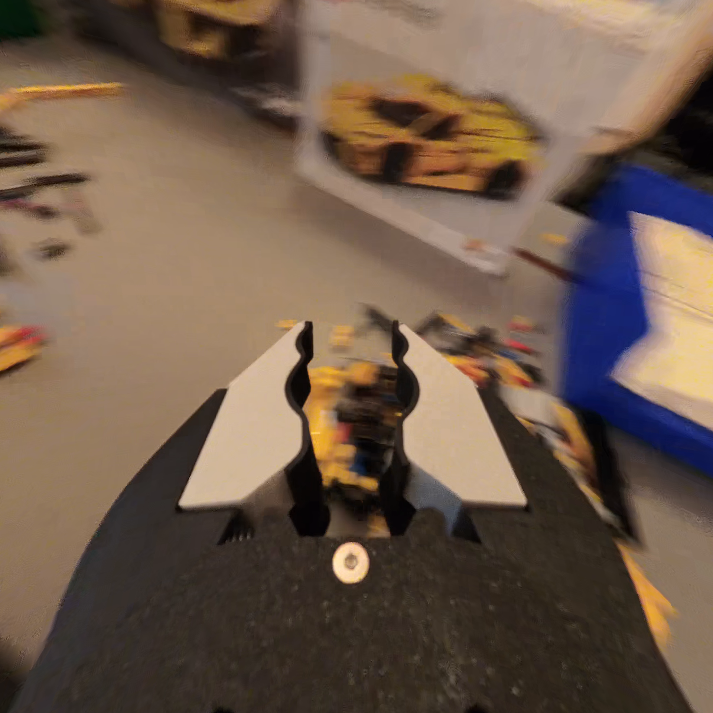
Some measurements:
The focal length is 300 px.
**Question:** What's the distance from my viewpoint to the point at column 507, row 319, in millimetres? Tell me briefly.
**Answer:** 320mm, roughly.

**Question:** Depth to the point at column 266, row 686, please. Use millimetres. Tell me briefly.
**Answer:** Depth: 38mm.

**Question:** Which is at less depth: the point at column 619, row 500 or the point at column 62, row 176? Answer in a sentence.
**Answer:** The point at column 619, row 500 sits closer.

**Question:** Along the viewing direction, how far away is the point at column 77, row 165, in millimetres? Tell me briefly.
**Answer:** Approximately 309mm.

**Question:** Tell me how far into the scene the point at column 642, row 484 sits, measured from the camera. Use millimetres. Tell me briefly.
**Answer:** Close to 251mm.

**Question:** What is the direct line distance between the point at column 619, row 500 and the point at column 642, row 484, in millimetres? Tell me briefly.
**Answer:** Somewhere around 57mm.

